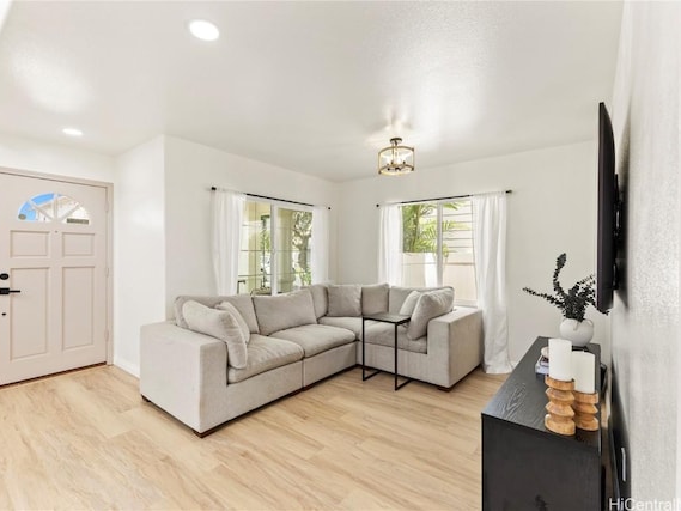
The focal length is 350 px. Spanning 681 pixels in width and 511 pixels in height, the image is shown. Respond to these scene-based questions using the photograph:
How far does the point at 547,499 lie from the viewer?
1.27 meters

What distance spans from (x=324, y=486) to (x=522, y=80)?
9.06 feet

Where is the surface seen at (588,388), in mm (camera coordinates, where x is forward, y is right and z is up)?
(1343, 927, -499)

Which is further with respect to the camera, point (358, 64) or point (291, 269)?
point (291, 269)

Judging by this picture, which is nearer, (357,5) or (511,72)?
(357,5)

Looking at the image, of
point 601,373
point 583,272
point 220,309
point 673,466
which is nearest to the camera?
point 673,466

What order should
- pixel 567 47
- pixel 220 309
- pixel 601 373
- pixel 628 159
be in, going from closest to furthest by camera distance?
pixel 628 159
pixel 567 47
pixel 601 373
pixel 220 309

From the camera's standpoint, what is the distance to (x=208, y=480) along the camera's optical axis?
1.95m

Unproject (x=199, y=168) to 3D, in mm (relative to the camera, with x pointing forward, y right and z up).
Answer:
(3516, -1472, 907)

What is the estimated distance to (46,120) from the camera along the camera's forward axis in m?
2.83

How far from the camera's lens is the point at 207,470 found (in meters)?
2.03

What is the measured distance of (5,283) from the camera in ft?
10.3

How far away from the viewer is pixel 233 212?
3.77 metres

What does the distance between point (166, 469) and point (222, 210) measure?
2417 mm

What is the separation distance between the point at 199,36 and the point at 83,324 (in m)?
3.39

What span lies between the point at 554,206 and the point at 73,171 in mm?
5093

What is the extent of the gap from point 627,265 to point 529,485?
38.3 inches

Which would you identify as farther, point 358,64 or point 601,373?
point 601,373

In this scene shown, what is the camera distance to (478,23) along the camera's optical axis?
172 centimetres

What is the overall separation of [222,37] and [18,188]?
292 cm

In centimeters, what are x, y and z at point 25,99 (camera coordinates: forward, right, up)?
(245, -234, 115)

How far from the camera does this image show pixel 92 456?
2.12 metres

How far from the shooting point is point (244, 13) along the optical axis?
1.62 m
